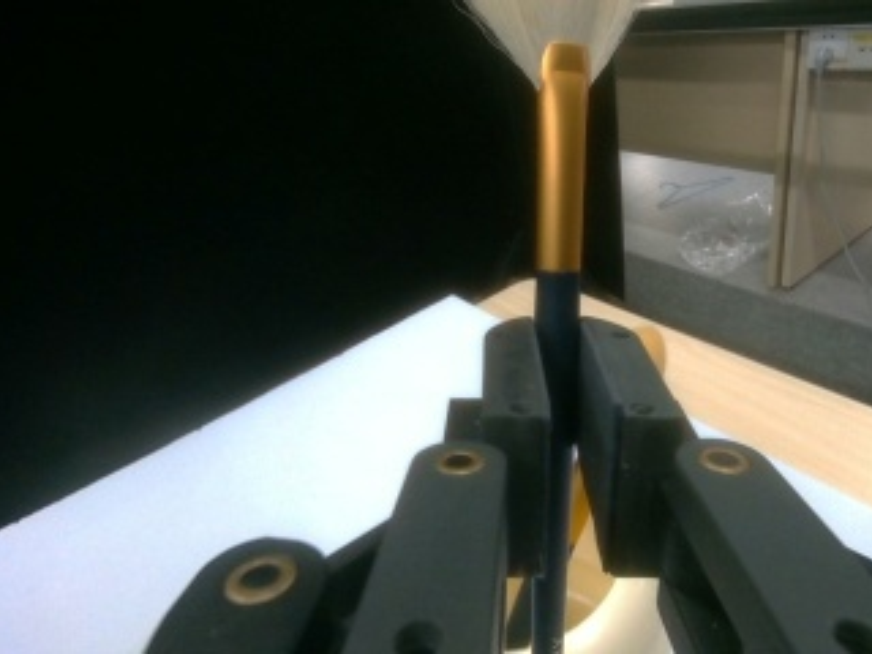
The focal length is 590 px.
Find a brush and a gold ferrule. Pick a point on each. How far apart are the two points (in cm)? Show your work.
Brush: at (568, 47), depth ≈ 8.5 cm
Gold ferrule: at (562, 96), depth ≈ 8.2 cm
Difference across the image ≈ 0.8 cm
Depth difference = 8.5 - 8.2 = 0.3 cm
Straight-line distance = √(difference across the image² + depth difference²) = √(0.8² + 0.3²) = 0.9 cm
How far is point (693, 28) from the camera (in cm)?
146.9
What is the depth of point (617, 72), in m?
1.715
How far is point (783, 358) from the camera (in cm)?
148.8
